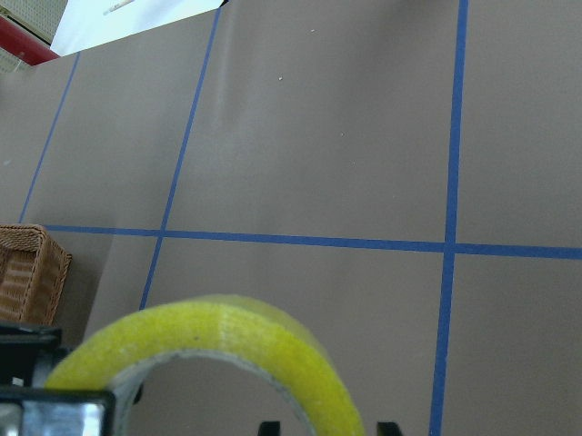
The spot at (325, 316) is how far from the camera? About 0.446 m
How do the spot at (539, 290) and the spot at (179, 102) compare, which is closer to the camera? The spot at (539, 290)
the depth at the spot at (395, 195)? About 0.450 m
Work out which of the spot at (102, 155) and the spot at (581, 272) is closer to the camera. The spot at (581, 272)
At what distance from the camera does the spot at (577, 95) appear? About 0.391 m
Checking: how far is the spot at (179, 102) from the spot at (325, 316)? About 0.440 m
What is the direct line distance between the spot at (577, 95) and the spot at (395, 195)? About 0.191 m
